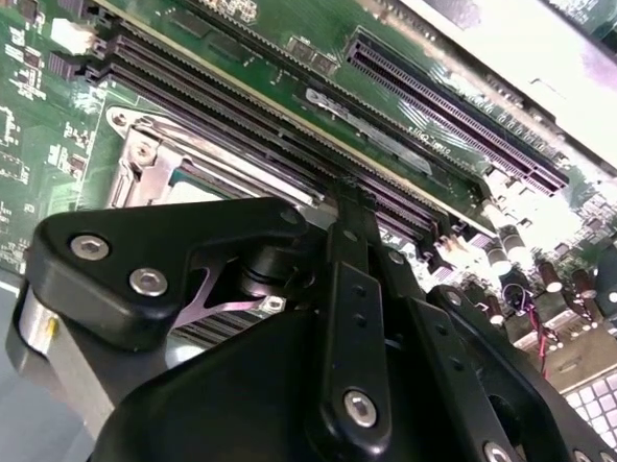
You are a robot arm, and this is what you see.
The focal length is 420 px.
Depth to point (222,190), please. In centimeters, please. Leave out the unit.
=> 16.5
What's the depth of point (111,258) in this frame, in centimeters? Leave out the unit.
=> 7.3
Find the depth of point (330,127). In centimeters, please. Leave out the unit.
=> 12.1
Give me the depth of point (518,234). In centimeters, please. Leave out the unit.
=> 16.8
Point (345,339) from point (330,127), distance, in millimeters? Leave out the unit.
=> 68
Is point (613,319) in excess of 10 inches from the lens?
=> no
